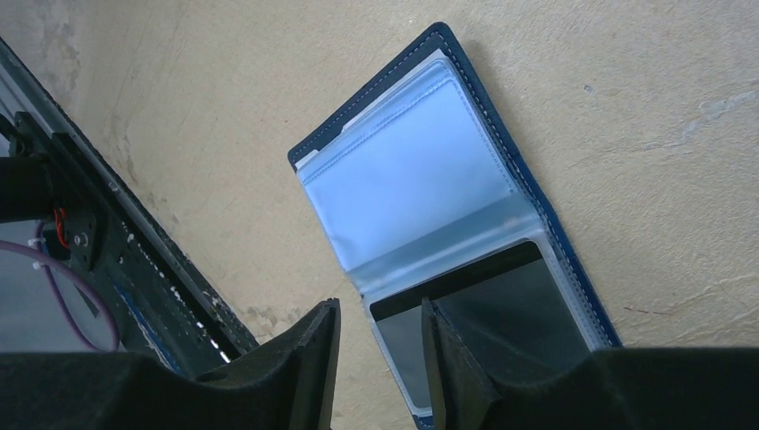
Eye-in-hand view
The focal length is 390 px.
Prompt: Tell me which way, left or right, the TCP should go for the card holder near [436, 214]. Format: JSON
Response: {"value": "right"}

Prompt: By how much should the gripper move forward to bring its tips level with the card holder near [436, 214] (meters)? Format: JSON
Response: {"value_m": 0.028}

